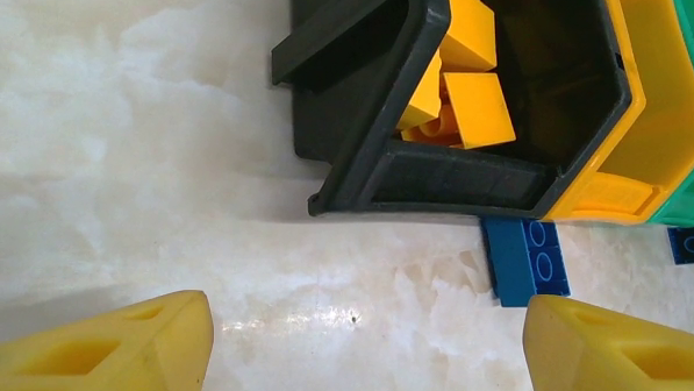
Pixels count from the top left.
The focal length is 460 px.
If the robot kept only the left half of the image, would the blue lego located at x=523, y=249 still be visible?
No
To centre the blue lego located at x=523, y=249 in a zoomed-in view, which direction should the image itself be dragged, left or right?
Left
